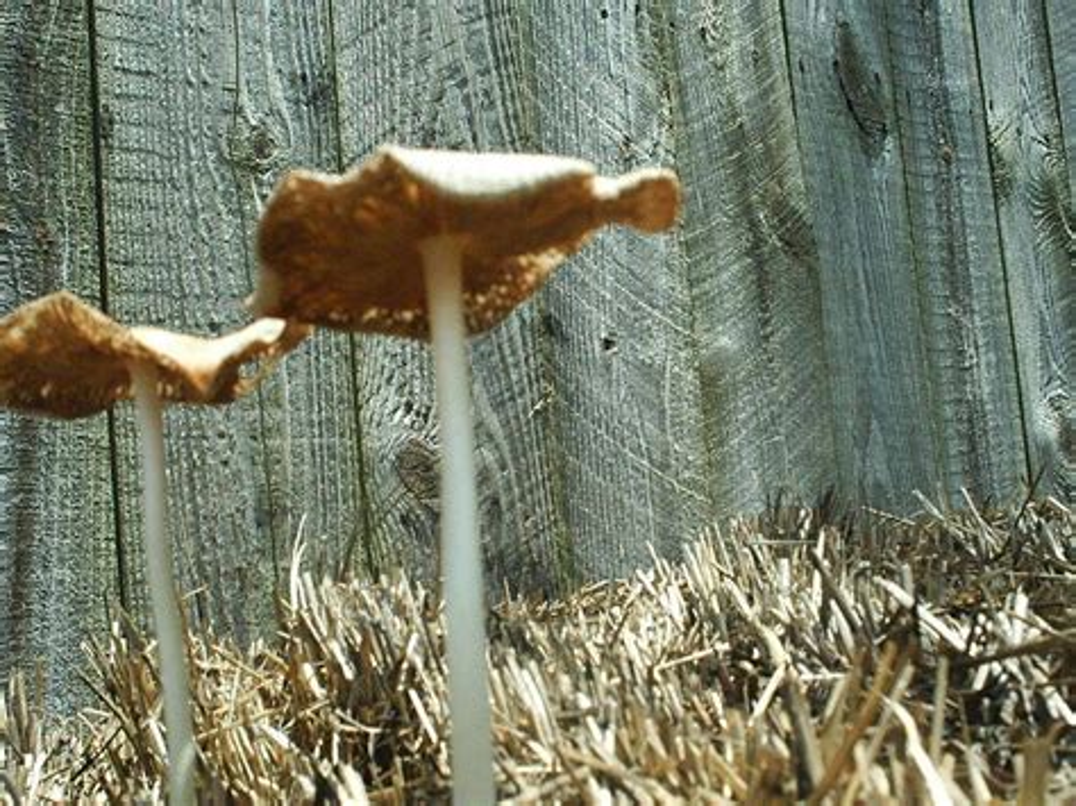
how far away is the brown mushroom cap at [436, 198] from the camera in this shot
(in centimeters)
34.7
how long the brown mushroom cap at [436, 198] is? (in centimeters)
7.5
